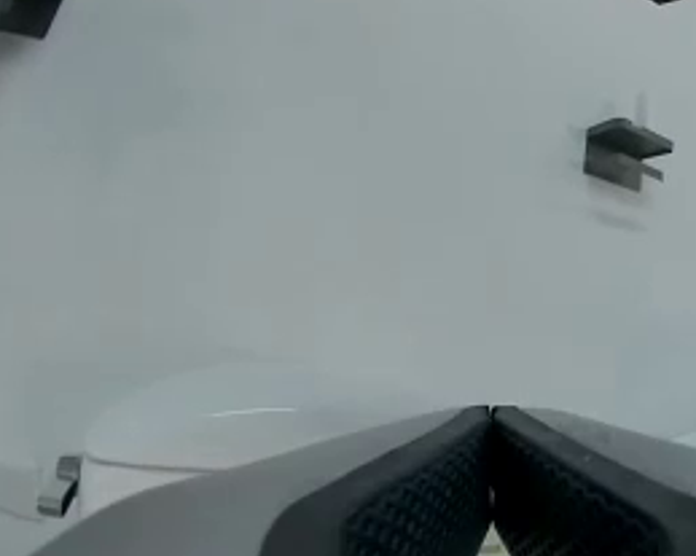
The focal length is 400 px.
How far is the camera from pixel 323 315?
2.251ft

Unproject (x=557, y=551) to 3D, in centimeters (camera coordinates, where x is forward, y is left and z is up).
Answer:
(7.9, -4.3, -6.7)

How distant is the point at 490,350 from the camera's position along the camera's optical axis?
733 mm

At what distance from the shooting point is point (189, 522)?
0.234ft

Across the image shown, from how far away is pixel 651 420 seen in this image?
816mm

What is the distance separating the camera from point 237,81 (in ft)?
2.121

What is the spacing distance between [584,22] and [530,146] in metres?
0.396

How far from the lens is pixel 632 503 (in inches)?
2.23

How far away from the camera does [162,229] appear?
0.647 metres

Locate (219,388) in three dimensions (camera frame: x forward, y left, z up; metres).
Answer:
(0.670, 0.207, -0.174)

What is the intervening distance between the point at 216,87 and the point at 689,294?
1188 millimetres

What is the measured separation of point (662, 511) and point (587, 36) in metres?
1.049

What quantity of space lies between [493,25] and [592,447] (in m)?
0.871

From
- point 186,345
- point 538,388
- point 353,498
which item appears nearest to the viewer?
point 353,498

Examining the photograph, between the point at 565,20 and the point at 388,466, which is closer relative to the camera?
the point at 388,466

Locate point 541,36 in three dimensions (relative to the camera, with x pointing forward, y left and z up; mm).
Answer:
(716, -400, 538)

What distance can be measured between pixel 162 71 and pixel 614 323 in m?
1.023

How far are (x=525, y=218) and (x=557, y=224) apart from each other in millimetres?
82

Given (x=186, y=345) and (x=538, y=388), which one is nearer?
(x=186, y=345)

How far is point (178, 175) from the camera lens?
0.646 metres

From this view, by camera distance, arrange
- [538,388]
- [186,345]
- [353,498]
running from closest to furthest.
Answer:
[353,498] → [186,345] → [538,388]

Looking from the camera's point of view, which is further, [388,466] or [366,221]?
[366,221]

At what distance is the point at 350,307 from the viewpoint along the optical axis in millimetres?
692
